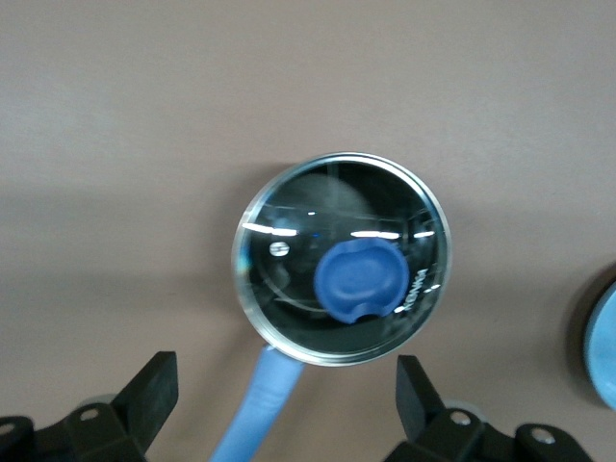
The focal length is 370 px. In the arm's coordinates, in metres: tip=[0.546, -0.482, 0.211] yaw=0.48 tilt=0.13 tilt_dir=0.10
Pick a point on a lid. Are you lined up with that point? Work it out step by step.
Lid: pixel (290, 270)
Going straight down, the gripper lands at: (278, 291)
Offset right in the image ≈ 0.011 m
Offset up in the image ≈ 0.014 m
Image right, in the arm's axes = (cos(yaw), sin(yaw)) = (cos(0.48), sin(0.48)) = (0.887, 0.462)
Image up, in the arm's axes = (-sin(yaw), cos(yaw)) = (-0.462, 0.887)
Move = offset right * image right + offset up * image up = 0.011 * (0.887, 0.462) + 0.014 * (-0.462, 0.887) = (0.003, 0.018) m
New position = tip + move = (0.546, -0.482) + (0.003, 0.018) = (0.549, -0.464) m
Distance to move = sqrt(0.003^2 + 0.018^2) = 0.018 m
Lined up (within 0.02 m)? 0.018 < 0.02, so yes
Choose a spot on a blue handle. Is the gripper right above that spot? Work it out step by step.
Blue handle: pixel (255, 409)
Going straight down, the gripper lands at: (278, 291)
Offset right in the image ≈ -0.021 m
Offset up in the image ≈ -0.095 m
Image right, in the arm's axes = (cos(yaw), sin(yaw)) = (cos(0.48), sin(0.48)) = (0.887, 0.462)
Image up, in the arm's axes = (-sin(yaw), cos(yaw)) = (-0.462, 0.887)
Move = offset right * image right + offset up * image up = -0.021 * (0.887, 0.462) + (-0.095) * (-0.462, 0.887) = (0.025, -0.094) m
New position = tip + move = (0.546, -0.482) + (0.025, -0.094) = (0.571, -0.576) m
Distance to move = sqrt(0.025^2 + (-0.094)^2) = 0.097 m
Lined up (within 0.02 m)? 0.097 >= 0.02, so no
